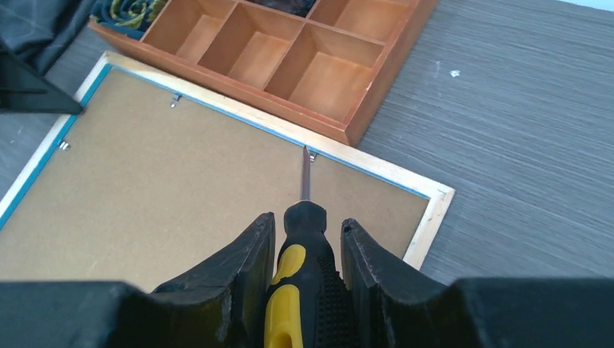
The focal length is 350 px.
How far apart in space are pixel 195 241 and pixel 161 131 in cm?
13.3

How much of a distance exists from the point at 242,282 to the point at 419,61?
31.4 cm

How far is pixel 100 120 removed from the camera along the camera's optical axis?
40.7 centimetres

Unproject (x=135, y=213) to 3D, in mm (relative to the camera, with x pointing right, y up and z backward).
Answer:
(-173, -40, -351)

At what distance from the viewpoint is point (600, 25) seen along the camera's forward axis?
0.304 meters

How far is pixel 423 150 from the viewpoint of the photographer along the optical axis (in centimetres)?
30.8

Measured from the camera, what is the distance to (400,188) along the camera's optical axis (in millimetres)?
292

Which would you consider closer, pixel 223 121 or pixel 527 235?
pixel 527 235

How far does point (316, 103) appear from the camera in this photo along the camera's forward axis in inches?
13.66

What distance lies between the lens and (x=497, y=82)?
31.0cm

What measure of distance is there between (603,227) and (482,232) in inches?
3.34

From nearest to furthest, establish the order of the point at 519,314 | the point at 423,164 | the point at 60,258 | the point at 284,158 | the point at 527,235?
the point at 519,314, the point at 527,235, the point at 423,164, the point at 284,158, the point at 60,258

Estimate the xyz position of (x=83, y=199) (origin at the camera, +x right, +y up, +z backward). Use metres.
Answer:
(-0.242, -0.028, -0.375)

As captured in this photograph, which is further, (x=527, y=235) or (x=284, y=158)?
(x=284, y=158)

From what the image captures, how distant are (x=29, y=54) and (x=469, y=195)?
572mm

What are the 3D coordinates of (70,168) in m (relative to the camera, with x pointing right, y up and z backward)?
(-0.269, 0.007, -0.396)

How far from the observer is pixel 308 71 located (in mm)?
362

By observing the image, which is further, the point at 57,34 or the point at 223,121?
the point at 57,34

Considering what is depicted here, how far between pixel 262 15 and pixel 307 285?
0.321m

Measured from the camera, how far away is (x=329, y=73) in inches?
13.95

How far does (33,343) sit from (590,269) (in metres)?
0.322

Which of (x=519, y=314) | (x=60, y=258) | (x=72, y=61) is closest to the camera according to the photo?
(x=519, y=314)

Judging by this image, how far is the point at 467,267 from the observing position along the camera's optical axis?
267 millimetres
